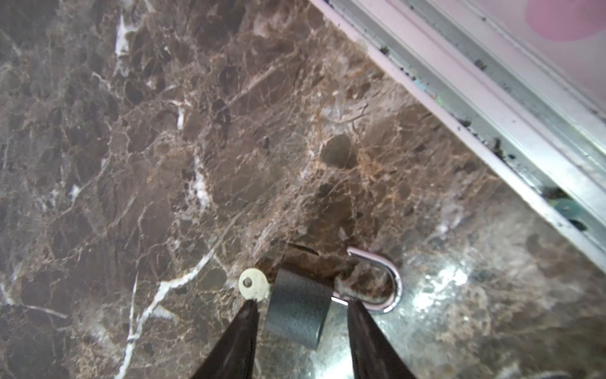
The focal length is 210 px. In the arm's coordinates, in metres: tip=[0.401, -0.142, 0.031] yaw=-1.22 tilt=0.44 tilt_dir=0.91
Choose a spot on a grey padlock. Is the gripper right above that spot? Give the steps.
Grey padlock: at (301, 297)
Spot straight below the gripper: (302, 302)
Error right in the picture ~ 0.000 m
Error up in the picture ~ 0.002 m
Picture right, in the arm's axes = (cos(yaw), sin(yaw)) = (cos(-1.22), sin(-1.22)) = (0.344, -0.939)
Picture up, in the arm's axes = (-sin(yaw), cos(yaw)) = (0.939, 0.344)
Move = error right * picture right + error up * picture up = 0.000 * (0.344, -0.939) + 0.002 * (0.939, 0.344) = (0.002, 0.001) m
New position = tip + move = (0.401, -0.142) + (0.002, 0.001) = (0.403, -0.141) m
Length of the move = sqrt(0.002**2 + 0.001**2) = 0.002 m
Lined up (within 0.02 m)? 0.002 < 0.02, so yes
